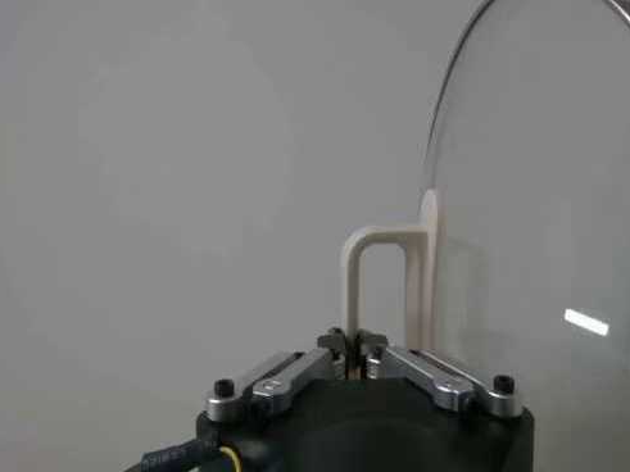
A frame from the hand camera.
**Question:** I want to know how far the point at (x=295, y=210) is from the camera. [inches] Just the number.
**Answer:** 23.1

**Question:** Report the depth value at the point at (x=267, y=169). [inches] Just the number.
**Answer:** 23.0

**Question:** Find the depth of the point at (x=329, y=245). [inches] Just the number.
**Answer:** 23.1

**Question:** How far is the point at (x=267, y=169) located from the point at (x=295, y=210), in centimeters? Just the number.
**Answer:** 6.8

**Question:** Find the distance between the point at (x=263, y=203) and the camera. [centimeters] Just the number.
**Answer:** 59.4

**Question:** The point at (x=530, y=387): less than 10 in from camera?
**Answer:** Nope

